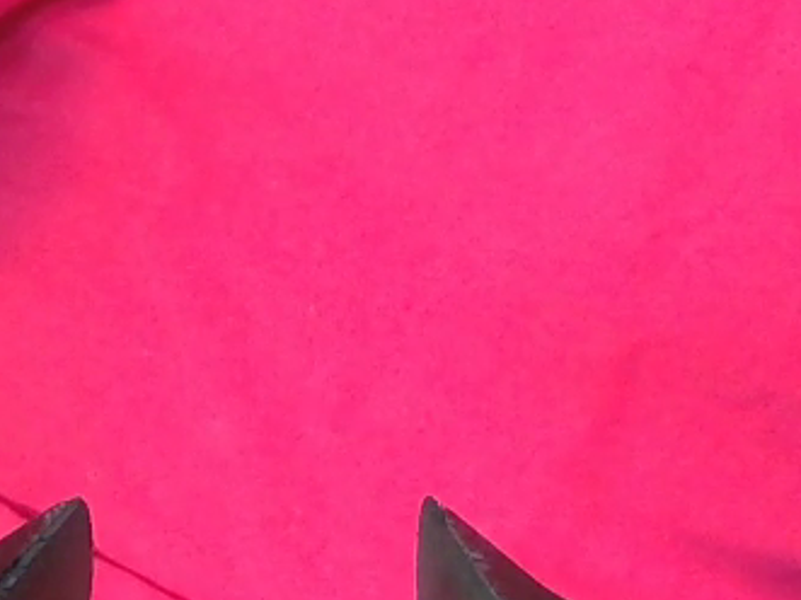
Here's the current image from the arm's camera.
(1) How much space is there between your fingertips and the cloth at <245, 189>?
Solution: Around 5.1 in, I'd say.
